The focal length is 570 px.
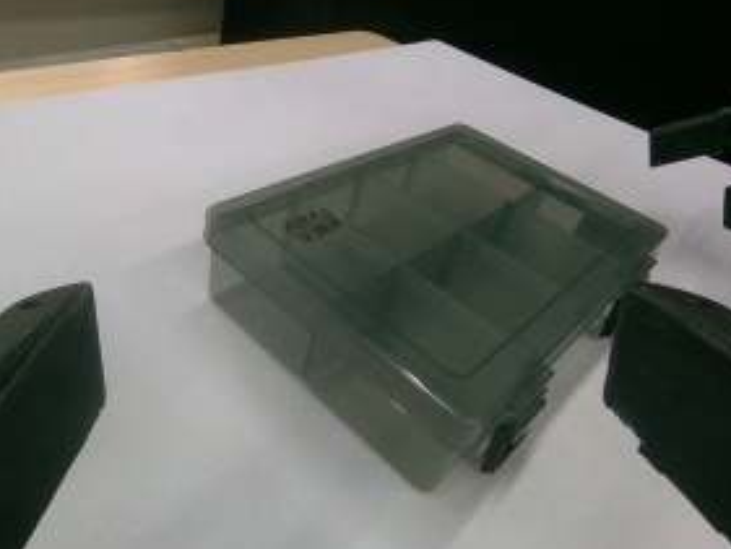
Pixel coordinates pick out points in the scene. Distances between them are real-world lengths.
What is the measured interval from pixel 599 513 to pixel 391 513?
0.079 m

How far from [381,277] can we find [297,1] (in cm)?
126.2

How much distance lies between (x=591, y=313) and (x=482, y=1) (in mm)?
978

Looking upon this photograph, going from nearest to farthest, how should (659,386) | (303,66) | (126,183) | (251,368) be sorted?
1. (659,386)
2. (251,368)
3. (126,183)
4. (303,66)

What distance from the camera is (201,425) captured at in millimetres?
197

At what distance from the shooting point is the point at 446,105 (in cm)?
50.7

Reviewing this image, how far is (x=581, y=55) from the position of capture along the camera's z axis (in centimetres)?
96.4

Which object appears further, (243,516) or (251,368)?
(251,368)

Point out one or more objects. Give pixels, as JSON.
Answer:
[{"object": "box", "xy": [430, 282]}]

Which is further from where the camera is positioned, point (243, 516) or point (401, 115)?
point (401, 115)

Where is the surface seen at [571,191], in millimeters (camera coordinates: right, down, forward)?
(110, -45, 321)

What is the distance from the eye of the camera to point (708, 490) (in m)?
0.079

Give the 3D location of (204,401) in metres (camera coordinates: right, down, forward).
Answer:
(-0.060, 0.048, 0.205)

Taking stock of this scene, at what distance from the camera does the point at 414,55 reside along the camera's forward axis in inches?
23.58

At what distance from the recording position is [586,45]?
3.128ft

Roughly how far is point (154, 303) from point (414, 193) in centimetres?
14.3

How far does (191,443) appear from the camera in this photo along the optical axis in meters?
0.191

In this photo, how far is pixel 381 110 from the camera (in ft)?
1.531
